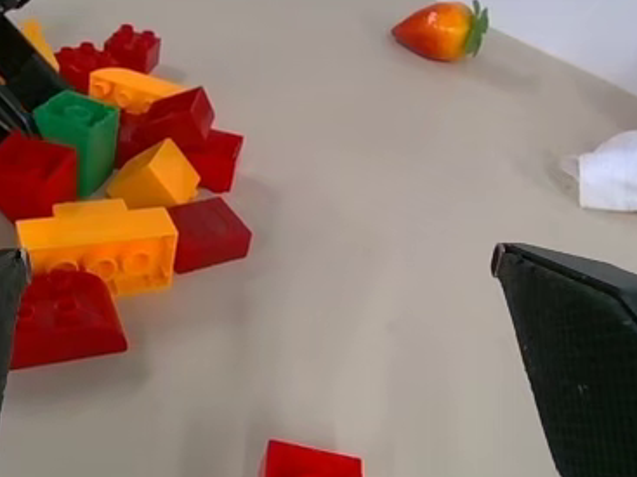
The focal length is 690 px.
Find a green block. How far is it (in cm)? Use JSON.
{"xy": [75, 120], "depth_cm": 32.1}
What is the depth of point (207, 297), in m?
0.305
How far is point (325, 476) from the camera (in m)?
0.216
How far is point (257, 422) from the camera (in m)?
0.255
